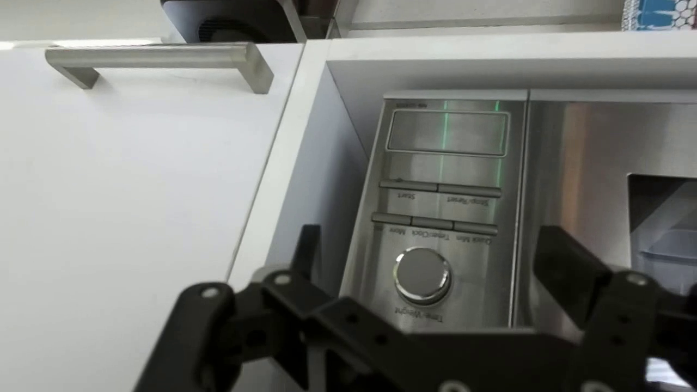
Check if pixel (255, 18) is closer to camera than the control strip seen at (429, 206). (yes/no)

no

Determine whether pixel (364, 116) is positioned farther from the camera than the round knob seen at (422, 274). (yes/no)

yes

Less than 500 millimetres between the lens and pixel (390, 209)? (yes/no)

yes

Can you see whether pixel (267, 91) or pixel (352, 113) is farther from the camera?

pixel (352, 113)

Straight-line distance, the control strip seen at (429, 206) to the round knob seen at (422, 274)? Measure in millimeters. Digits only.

46

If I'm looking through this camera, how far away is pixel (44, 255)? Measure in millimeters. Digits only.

268

